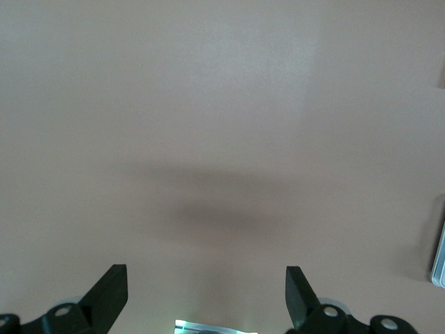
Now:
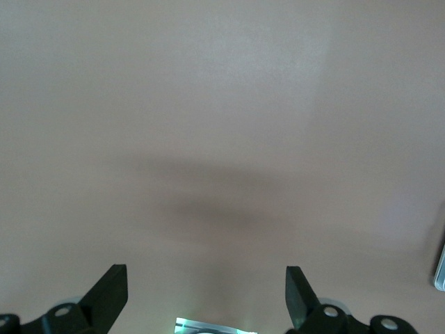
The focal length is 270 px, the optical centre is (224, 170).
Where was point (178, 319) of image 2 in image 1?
[177, 321]
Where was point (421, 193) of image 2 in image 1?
[415, 189]
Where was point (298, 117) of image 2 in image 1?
[289, 117]
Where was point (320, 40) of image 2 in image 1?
[307, 40]
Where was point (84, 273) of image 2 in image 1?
[84, 277]
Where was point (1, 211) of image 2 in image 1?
[1, 218]
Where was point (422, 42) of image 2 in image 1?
[408, 40]
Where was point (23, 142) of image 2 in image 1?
[21, 149]
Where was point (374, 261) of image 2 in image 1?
[371, 259]
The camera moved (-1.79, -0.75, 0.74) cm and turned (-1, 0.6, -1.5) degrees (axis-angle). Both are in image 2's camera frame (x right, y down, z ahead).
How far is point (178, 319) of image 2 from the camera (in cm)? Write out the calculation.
Same point in image 1: (177, 321)
Lens distortion: small
Corrected for the turn = (177, 321) rotated by (1, -0.6, 1.5) degrees = (171, 314)
Shift in x = 171 - 178 = -7 px, too small to triangulate
Estimated depth: about 64.2 cm
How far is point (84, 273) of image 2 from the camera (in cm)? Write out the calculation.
Same point in image 1: (84, 277)
Lens distortion: small
Corrected for the turn = (84, 277) rotated by (1, -0.6, 1.5) degrees = (79, 268)
Shift in x = 79 - 84 = -5 px, too small to triangulate
Estimated depth: about 61.8 cm
